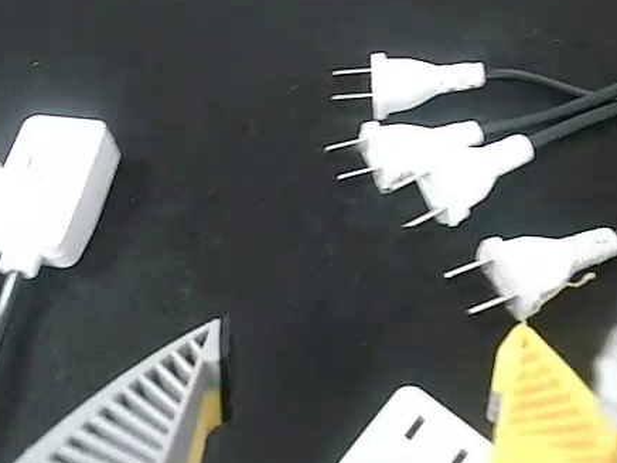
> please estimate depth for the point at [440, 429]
7.1 in
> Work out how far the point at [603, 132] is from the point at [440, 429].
5.4 in
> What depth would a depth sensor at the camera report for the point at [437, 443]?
7.0 in
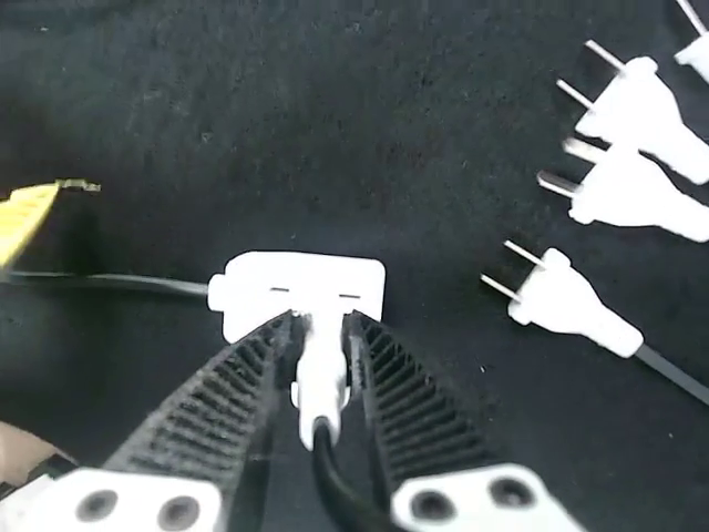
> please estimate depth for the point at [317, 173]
6.2 in
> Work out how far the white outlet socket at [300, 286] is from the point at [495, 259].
2.5 in
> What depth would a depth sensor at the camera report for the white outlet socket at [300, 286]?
6.0 in
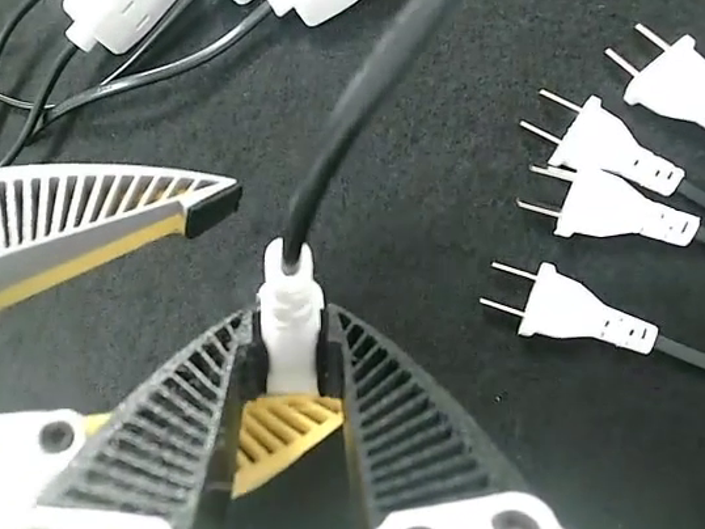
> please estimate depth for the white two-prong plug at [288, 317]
4.9 in
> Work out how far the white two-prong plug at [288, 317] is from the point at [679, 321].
5.0 in
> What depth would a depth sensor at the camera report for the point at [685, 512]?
6.9 in
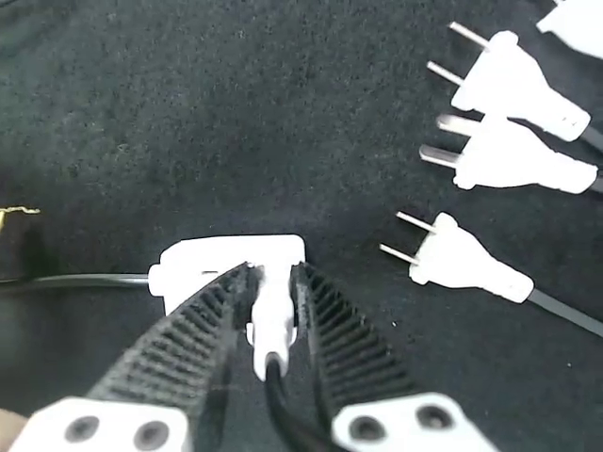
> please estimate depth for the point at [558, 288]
5.9 in
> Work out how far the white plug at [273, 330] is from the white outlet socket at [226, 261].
1.4 in
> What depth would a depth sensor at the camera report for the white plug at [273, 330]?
4.6 in
